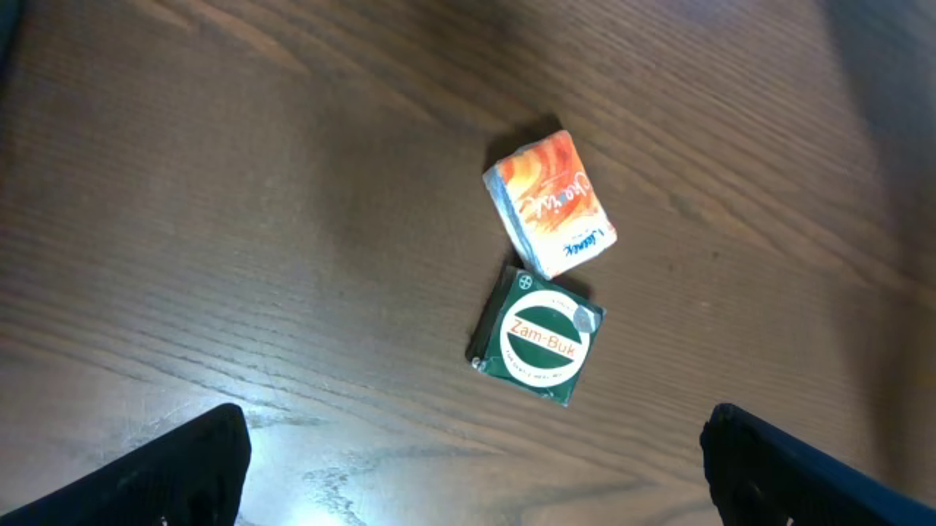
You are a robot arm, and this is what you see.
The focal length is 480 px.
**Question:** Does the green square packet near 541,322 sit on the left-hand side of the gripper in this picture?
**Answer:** Nope

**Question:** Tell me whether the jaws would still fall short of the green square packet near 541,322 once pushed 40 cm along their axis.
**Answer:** Nope

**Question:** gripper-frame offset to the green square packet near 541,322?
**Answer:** Right: 4.0 cm; down: 7.6 cm; forward: 15.7 cm

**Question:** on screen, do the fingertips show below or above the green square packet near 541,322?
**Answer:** Below

